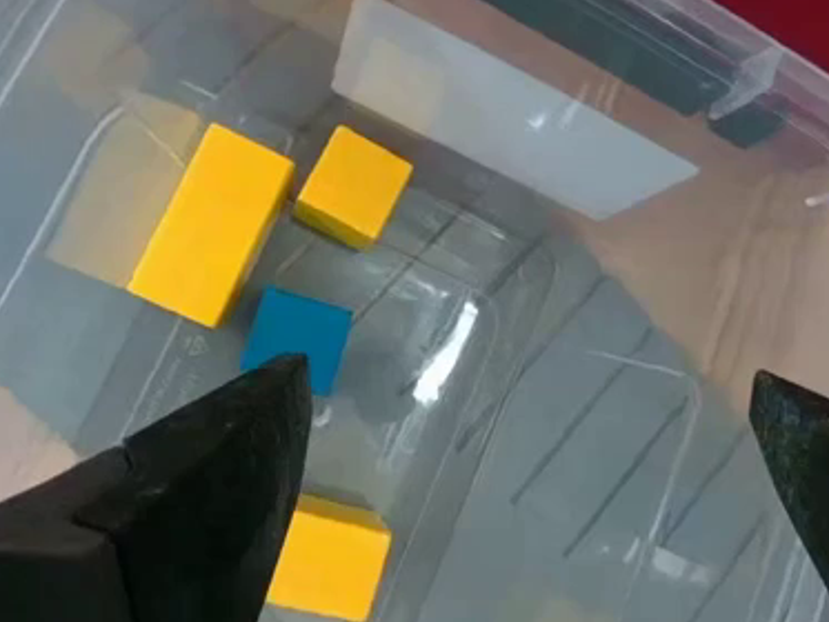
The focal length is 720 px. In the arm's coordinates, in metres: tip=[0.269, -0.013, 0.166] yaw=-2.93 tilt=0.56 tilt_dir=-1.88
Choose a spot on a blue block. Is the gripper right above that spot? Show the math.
Blue block: at (303, 327)
Where the gripper would land: (352, 366)
Gap right in the image ≈ -0.020 m
Gap up in the image ≈ 0.015 m
Image right, in the arm's axes = (cos(yaw), sin(yaw)) = (cos(-2.93), sin(-2.93)) = (-0.978, -0.210)
Image up, in the arm's axes = (-sin(yaw), cos(yaw)) = (0.210, -0.978)
Move = gap right × image right + gap up × image up = -0.020 × (-0.978, -0.210) + 0.015 × (0.210, -0.978) = (0.023, -0.010) m
New position = tip + move = (0.269, -0.013) + (0.023, -0.010) = (0.292, -0.023) m
Distance to move = √(0.023² + (-0.010)²) = 0.025 m
Lined up (within 0.02 m)? 0.025 ≥ 0.02, so no
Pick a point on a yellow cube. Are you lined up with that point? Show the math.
Yellow cube: at (356, 178)
Where the gripper would land: (352, 366)
Gap right in the image ≈ -0.004 m
Gap up in the image ≈ 0.065 m
Image right, in the arm's axes = (cos(yaw), sin(yaw)) = (cos(-2.93), sin(-2.93)) = (-0.978, -0.210)
Image up, in the arm's axes = (-sin(yaw), cos(yaw)) = (0.210, -0.978)
Move = gap right × image right + gap up × image up = -0.004 × (-0.978, -0.210) + 0.065 × (0.210, -0.978) = (0.018, -0.063) m
New position = tip + move = (0.269, -0.013) + (0.018, -0.063) = (0.287, -0.076) m
Distance to move = √(0.018² + (-0.063)²) = 0.066 m
Lined up (within 0.02 m)? 0.066 ≥ 0.02, so no
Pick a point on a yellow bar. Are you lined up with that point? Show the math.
Yellow bar: at (198, 256)
Where the gripper would land: (352, 366)
Gap right in the image ≈ -0.056 m
Gap up in the image ≈ 0.036 m
Image right, in the arm's axes = (cos(yaw), sin(yaw)) = (cos(-2.93), sin(-2.93)) = (-0.978, -0.210)
Image up, in the arm's axes = (-sin(yaw), cos(yaw)) = (0.210, -0.978)
Move = gap right × image right + gap up × image up = -0.056 × (-0.978, -0.210) + 0.036 × (0.210, -0.978) = (0.062, -0.023) m
New position = tip + move = (0.269, -0.013) + (0.062, -0.023) = (0.331, -0.036) m
Distance to move = √(0.062² + (-0.023)²) = 0.066 m
Lined up (within 0.02 m)? 0.066 ≥ 0.02, so no
